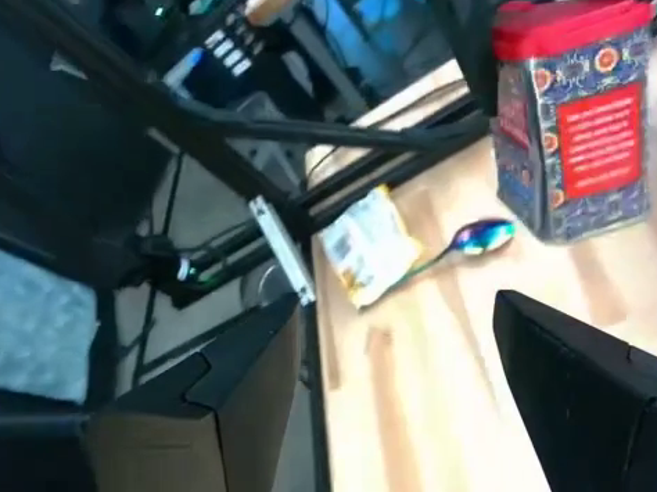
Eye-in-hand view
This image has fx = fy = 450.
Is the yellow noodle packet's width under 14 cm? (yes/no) yes
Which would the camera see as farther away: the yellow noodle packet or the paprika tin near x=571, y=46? yellow noodle packet
